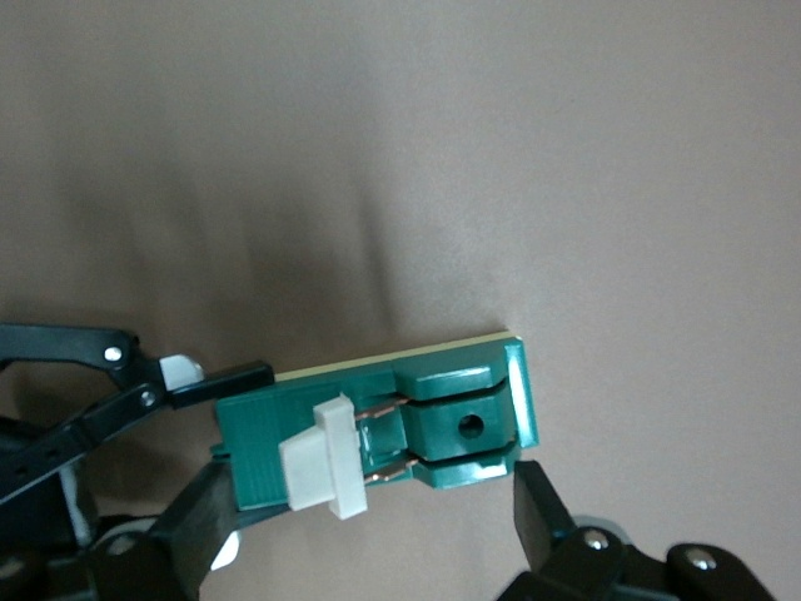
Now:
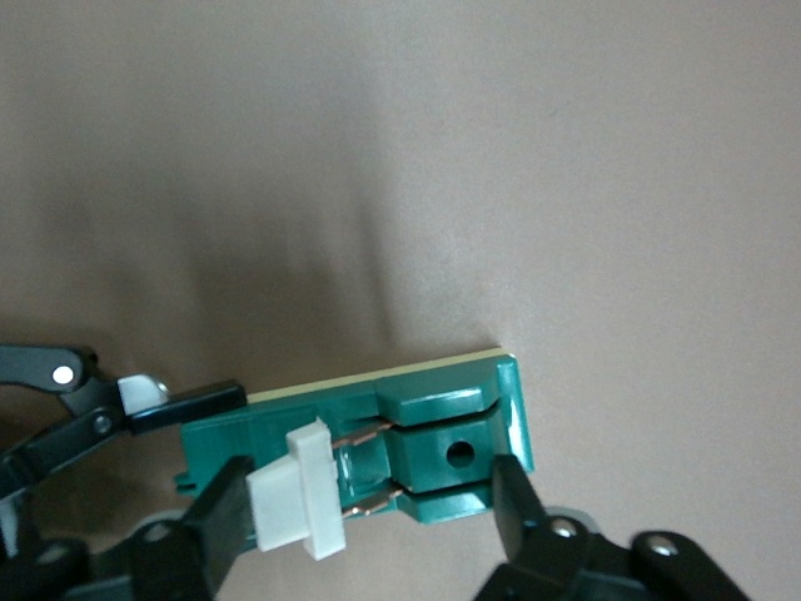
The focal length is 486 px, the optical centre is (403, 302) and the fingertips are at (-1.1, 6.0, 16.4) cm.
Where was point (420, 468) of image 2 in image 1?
[434, 438]
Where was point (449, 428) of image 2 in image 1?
[461, 403]
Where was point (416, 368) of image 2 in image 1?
[430, 350]
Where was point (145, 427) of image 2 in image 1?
[185, 402]
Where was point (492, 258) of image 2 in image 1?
[500, 247]
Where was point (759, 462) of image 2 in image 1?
[753, 440]
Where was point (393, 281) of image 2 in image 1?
[408, 269]
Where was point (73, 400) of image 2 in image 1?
[121, 376]
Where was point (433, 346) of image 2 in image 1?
[445, 329]
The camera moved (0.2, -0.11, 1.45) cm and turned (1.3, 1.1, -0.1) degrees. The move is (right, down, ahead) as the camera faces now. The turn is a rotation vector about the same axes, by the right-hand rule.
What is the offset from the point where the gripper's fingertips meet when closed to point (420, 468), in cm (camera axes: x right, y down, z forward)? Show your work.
Match in image 1: (434, 438)
Lens distortion: small
With the camera's turn undone = (434, 438) rotated by (-1.3, -1.1, 0.1) degrees = (425, 450)
Disparity in y = 450 - 468 = -18 px
Pixels from centre = 450 - 302 = 148 px
Depth = (focal length * move down - pixels from centre * move ahead) / disparity = (486 * (-0.11) - 148 * 1.45) / (-18) = (-53.46 - 214.6) / (-18) = -268.06 / (-18) = 14.9 cm
Right of the camera = (x - centre x) * depth / focal length = (420 - 403) * 14.9 / 486 = 0.5 cm
Down from the camera = (y - centre y) * depth / focal length = (468 - 302) * 14.9 / 486 = 5.1 cm
Offset = (right, down, depth) - fingertips = (0.5, 5.1, 14.9) - (-1.1, 6.0, 16.4) = (1.6, -0.9, -1.5) cm
If I closed now, would that point be between the fingertips? maybe
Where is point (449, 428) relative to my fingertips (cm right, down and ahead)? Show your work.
Match in image 1: (461, 403)
Lens distortion: small
With the camera's turn undone = (461, 403) rotated by (-1.3, -1.1, 0.1) degrees = (452, 414)
Disparity in y = 414 - 428 = -14 px
Pixels from centre = 414 - 302 = 112 px
Depth = (focal length * move down - pixels from centre * move ahead) / disparity = (486 * (-0.11) - 112 * 1.45) / (-14) = (-53.46 - 162.4) / (-14) = -215.86 / (-14) = 15.4 cm
Right of the camera = (x - centre x) * depth / focal length = (449 - 403) * 15.4 / 486 = 1.5 cm
Down from the camera = (y - centre y) * depth / focal length = (428 - 302) * 15.4 / 486 = 4.0 cm
Offset = (right, down, depth) - fingertips = (1.5, 4.0, 15.4) - (-1.1, 6.0, 16.4) = (2.6, -2.0, -1.0) cm
If I closed now, would that point be between the fingertips? no
